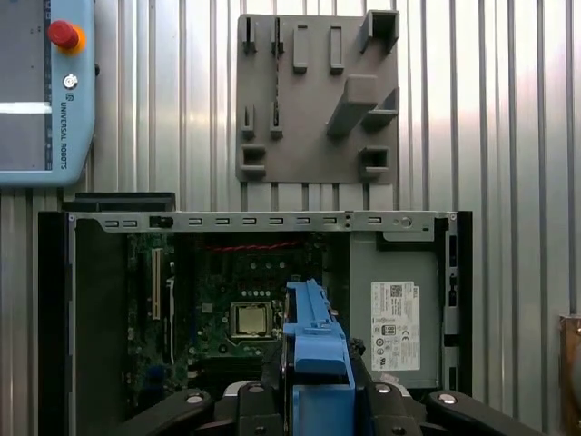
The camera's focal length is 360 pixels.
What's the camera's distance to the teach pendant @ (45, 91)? Approximately 17 inches
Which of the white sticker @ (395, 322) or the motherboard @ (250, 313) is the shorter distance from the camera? The white sticker
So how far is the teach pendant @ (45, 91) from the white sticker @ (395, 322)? Approximately 18 inches
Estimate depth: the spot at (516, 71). Approximately 19 inches
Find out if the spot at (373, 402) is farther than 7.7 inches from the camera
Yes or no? No
